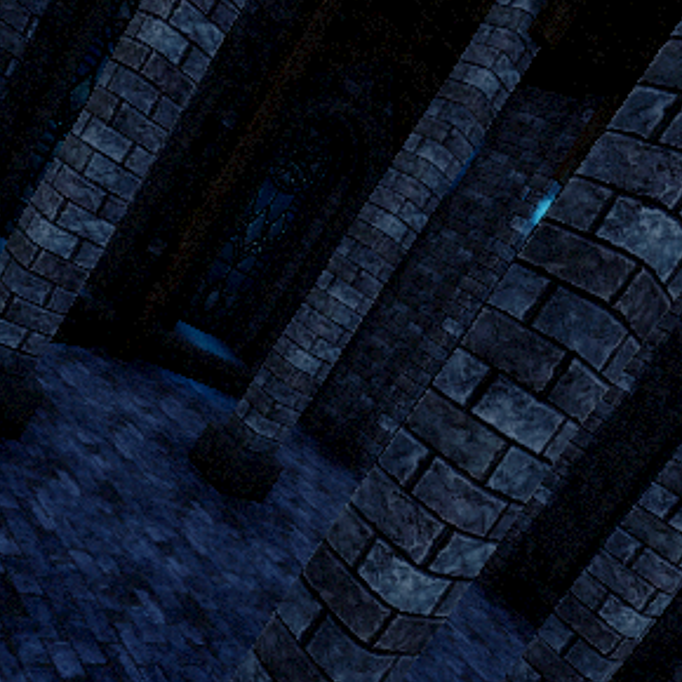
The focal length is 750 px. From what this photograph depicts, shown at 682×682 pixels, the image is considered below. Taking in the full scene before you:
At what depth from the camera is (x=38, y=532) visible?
493 cm

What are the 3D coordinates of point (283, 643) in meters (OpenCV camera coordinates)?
(-0.25, 1.33, 3.16)

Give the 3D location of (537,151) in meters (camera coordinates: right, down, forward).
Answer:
(3.20, -3.03, 12.96)

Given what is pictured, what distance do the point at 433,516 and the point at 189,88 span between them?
4.10 m

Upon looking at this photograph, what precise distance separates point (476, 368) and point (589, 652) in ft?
10.8

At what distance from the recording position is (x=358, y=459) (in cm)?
1286

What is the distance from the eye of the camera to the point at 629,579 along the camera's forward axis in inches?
209

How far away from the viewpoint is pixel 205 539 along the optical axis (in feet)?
21.2

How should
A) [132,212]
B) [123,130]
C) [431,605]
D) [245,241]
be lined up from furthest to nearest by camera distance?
[245,241] > [132,212] > [123,130] > [431,605]

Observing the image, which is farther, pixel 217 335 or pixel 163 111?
pixel 217 335

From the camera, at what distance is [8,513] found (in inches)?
194

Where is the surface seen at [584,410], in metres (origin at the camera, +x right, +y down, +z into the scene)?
(1.00, 0.30, 3.14)

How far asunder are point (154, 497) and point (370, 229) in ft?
11.3

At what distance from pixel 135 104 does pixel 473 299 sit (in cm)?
802

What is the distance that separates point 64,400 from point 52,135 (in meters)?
3.67

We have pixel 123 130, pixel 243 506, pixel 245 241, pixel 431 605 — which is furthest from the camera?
pixel 245 241

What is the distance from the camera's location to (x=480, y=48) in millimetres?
7815

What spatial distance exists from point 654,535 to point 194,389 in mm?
7554

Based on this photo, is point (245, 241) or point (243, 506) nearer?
point (243, 506)

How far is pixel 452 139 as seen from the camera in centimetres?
776

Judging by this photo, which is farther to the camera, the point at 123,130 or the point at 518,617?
the point at 518,617

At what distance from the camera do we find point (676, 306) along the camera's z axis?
1065 centimetres

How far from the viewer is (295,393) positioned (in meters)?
7.94
